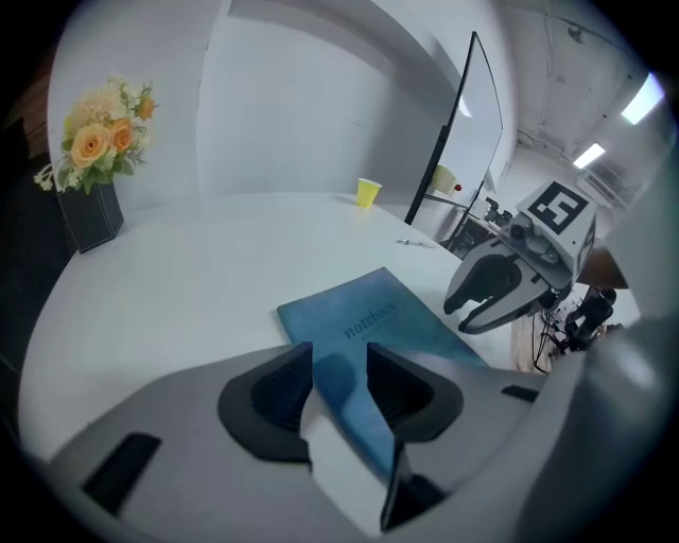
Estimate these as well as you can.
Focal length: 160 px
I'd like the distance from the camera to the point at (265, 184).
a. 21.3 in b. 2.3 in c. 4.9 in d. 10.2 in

a. 21.3 in

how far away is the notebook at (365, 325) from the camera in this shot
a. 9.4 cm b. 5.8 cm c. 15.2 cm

c. 15.2 cm

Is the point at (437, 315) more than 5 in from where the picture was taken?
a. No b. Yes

b. Yes

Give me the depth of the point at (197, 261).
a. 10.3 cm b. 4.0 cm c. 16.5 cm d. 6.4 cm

c. 16.5 cm

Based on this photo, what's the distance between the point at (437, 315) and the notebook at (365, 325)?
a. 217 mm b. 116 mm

b. 116 mm

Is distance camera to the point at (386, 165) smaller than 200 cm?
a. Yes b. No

a. Yes

